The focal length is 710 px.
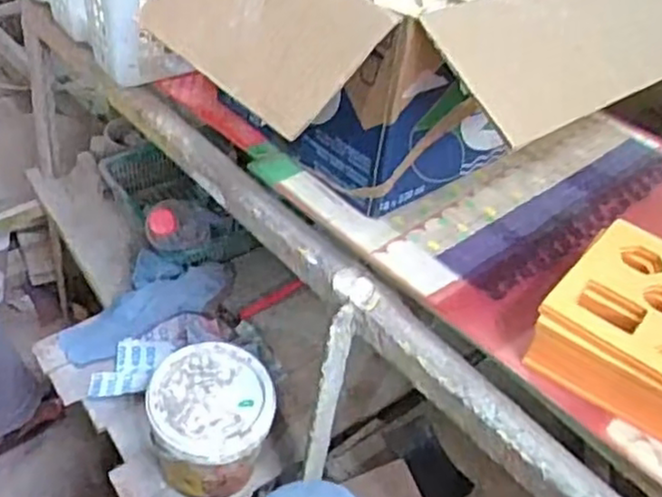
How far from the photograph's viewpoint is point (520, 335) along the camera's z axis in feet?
1.816

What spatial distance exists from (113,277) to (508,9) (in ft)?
2.184

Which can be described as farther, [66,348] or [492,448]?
[66,348]

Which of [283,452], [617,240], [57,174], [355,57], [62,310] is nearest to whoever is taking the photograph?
[355,57]

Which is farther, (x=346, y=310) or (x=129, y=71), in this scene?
(x=129, y=71)

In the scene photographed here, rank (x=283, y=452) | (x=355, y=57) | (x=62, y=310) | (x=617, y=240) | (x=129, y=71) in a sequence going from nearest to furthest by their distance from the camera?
(x=355, y=57), (x=617, y=240), (x=129, y=71), (x=283, y=452), (x=62, y=310)

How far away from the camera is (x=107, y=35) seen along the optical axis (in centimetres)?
70.6

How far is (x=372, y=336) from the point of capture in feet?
1.945

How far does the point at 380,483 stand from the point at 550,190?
1.174ft

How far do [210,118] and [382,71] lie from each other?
0.254 m

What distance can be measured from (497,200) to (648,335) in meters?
0.213

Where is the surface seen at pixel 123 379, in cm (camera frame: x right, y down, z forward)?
(-25.3, 15.9, 86.2)

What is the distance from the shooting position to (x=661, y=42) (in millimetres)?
610

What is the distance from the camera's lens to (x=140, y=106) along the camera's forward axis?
0.775 metres

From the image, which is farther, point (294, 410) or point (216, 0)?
point (294, 410)

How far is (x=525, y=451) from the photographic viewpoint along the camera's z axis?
51.6 cm

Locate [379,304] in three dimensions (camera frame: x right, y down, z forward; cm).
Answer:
(4.0, 4.6, 59.4)

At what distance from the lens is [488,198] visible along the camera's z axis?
26.50 inches

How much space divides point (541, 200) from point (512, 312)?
6.31 inches

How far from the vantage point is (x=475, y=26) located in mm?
537

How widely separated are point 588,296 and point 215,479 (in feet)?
1.399

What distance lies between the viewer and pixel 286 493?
0.426 m

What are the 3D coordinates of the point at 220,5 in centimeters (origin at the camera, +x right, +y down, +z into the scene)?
(-9.1, -20.0, 57.2)
